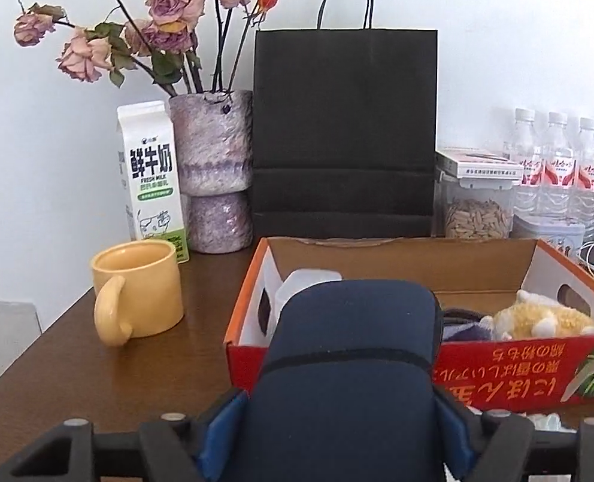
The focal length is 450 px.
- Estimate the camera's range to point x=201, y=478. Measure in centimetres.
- 7.0 cm.
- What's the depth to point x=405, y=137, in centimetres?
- 58.5 cm.
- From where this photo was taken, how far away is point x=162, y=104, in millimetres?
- 599 mm.
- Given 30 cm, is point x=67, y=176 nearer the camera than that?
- No.
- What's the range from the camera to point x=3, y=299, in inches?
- 35.1 in.
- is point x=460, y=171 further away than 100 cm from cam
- No.
